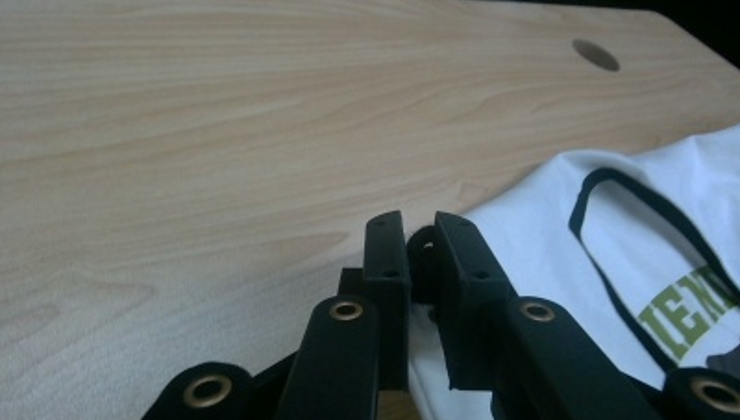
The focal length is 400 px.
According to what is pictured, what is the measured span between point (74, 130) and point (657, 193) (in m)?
0.282

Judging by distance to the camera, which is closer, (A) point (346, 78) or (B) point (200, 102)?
(B) point (200, 102)

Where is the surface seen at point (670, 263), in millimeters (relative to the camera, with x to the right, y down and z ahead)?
(157, 28, 205)

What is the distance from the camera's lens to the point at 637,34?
43.9 cm

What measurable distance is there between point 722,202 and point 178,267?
0.306 m

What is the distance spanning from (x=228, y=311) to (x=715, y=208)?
283mm

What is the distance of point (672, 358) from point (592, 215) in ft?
0.239

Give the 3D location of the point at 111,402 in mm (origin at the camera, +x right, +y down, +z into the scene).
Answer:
(-71, 53, 110)

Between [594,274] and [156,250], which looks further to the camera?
[594,274]

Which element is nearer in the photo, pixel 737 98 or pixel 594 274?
pixel 594 274

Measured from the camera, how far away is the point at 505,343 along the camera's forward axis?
0.066 meters

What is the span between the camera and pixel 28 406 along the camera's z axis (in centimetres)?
10.5

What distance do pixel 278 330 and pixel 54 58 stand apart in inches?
6.34

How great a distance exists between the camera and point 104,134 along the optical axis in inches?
6.40

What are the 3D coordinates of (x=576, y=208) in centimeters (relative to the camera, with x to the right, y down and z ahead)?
(10.5, -0.1, 20.2)

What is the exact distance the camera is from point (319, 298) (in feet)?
0.478

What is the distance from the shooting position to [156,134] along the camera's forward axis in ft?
0.558

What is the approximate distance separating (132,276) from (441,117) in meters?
0.176

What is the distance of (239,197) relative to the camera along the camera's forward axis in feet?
0.533

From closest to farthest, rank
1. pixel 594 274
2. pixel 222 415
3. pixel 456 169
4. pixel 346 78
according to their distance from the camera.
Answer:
pixel 222 415 < pixel 594 274 < pixel 456 169 < pixel 346 78

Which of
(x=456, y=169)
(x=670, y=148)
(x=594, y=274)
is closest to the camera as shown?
(x=594, y=274)

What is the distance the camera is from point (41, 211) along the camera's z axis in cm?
13.7

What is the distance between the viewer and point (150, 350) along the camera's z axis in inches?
4.75
